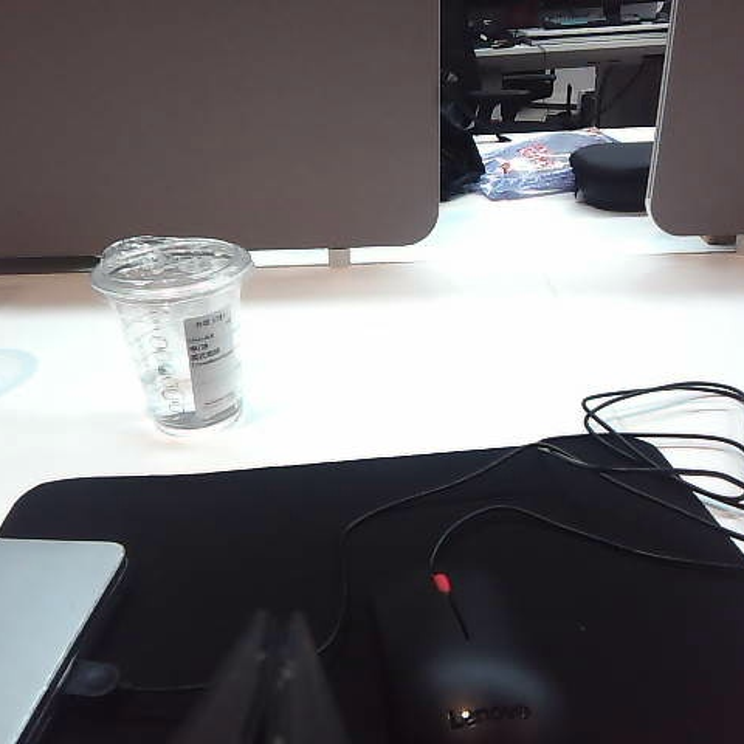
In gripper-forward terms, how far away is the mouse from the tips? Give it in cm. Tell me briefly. 8.8 cm ahead.
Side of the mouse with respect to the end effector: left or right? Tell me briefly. Right, that's it.
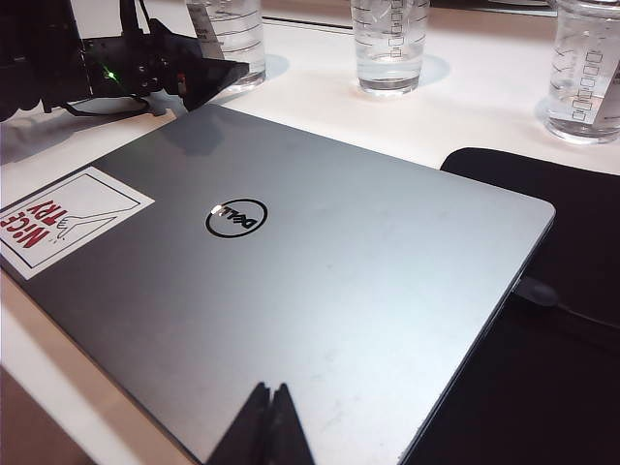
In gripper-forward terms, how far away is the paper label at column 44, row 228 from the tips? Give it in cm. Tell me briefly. 18.7 cm ahead.
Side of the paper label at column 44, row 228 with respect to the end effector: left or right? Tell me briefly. Left, that's it.
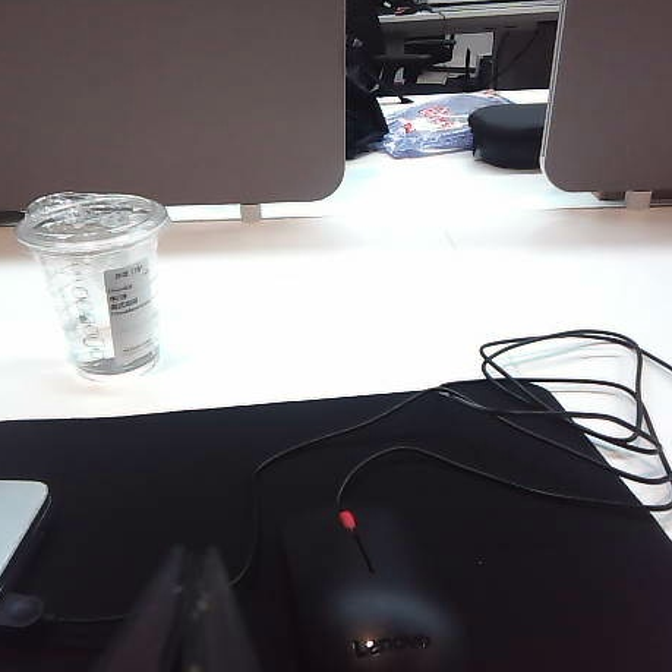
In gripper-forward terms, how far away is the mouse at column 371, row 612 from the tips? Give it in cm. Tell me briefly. 8.8 cm ahead.
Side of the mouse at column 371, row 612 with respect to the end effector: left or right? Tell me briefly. Right, that's it.
